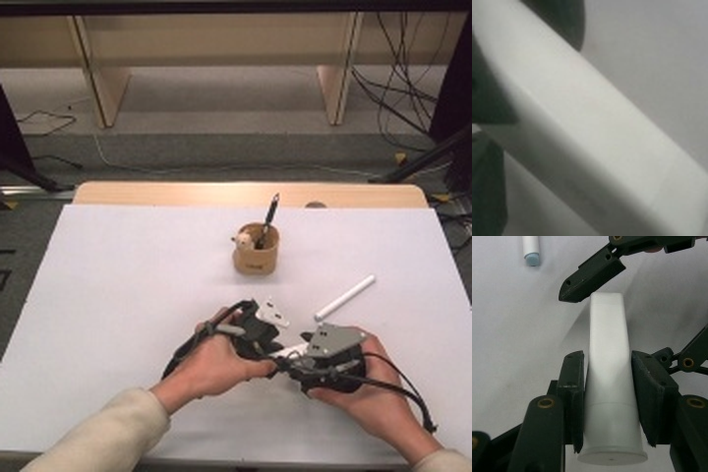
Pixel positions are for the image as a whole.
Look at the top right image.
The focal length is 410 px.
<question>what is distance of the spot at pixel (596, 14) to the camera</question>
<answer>0.160 m</answer>
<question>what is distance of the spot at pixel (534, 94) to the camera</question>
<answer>0.063 m</answer>
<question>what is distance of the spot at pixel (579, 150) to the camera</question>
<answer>0.063 m</answer>
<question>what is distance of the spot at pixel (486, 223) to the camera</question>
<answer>0.087 m</answer>
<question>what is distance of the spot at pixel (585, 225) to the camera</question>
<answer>0.115 m</answer>
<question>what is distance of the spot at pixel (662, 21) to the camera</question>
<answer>0.165 m</answer>
